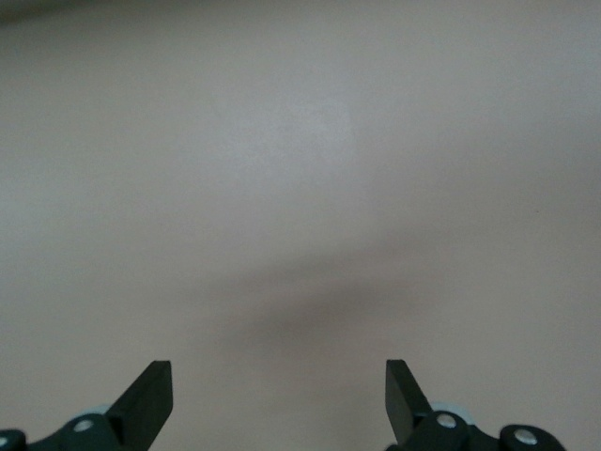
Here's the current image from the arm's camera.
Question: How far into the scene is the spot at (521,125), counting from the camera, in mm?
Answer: 545

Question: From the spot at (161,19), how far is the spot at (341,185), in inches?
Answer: 14.1

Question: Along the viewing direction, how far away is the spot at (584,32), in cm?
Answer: 53.0

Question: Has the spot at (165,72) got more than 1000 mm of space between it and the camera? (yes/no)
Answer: no

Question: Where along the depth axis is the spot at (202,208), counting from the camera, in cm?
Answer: 55.6

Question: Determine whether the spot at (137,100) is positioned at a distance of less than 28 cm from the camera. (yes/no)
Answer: no

